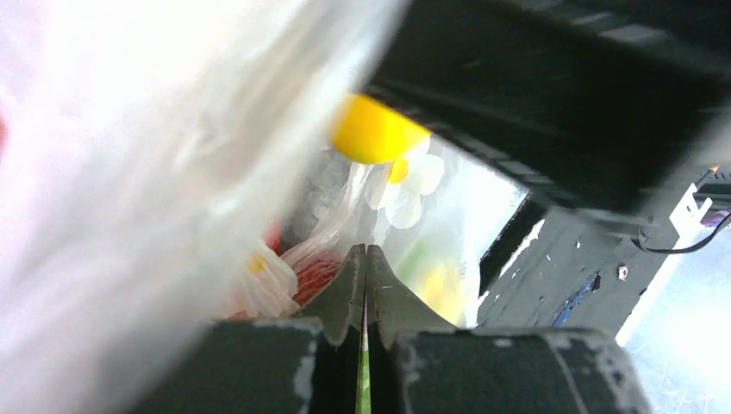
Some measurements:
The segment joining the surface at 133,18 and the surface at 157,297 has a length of 10.3 cm.
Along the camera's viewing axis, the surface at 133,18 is 13.1 cm out.
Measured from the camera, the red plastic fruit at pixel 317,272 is 15.3 cm away.
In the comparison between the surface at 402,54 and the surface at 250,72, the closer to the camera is the surface at 402,54.
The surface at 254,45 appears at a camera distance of 14.4 cm.
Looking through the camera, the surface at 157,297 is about 14.6 cm away.
